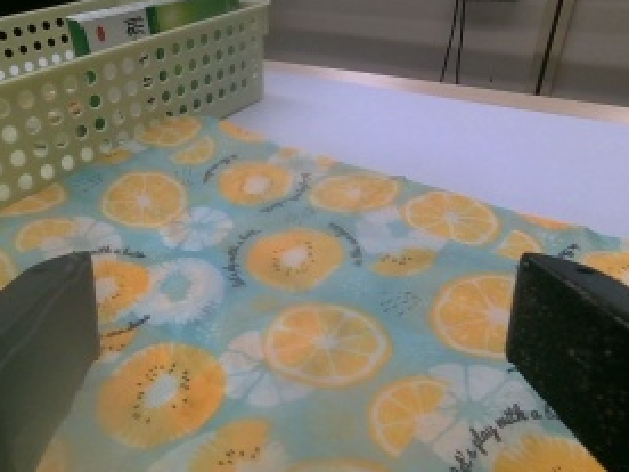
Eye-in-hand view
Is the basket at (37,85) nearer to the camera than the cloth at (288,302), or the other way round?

The cloth.

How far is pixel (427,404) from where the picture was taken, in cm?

About 17.4 cm.

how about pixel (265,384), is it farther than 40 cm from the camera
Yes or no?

No.

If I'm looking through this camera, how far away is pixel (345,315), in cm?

About 21.4 cm.

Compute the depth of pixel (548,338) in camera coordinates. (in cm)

About 8.7 cm.

